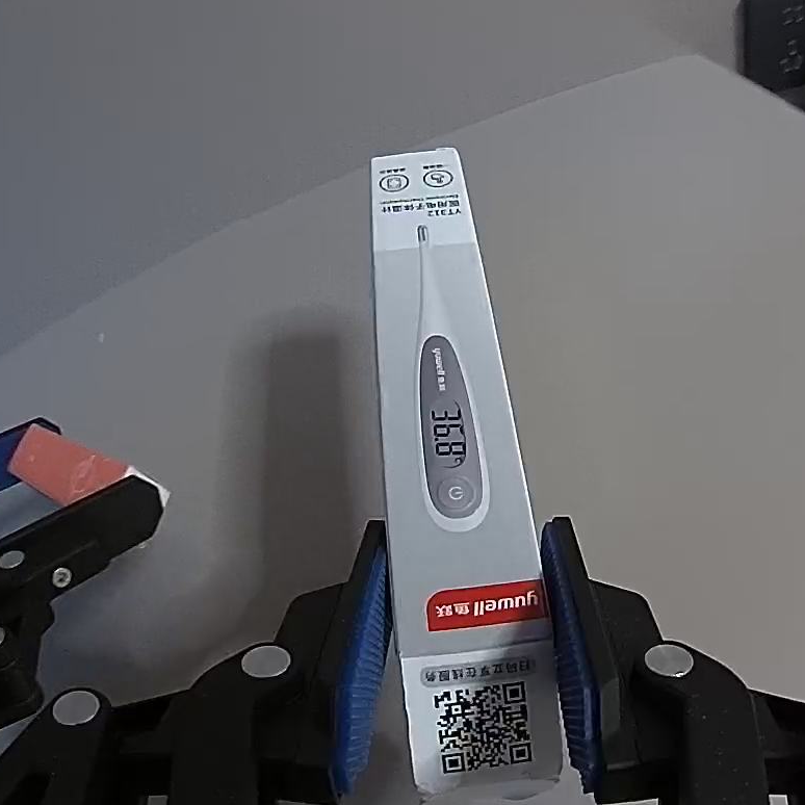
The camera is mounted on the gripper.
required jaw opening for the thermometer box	2.5 cm
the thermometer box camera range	10.2 cm
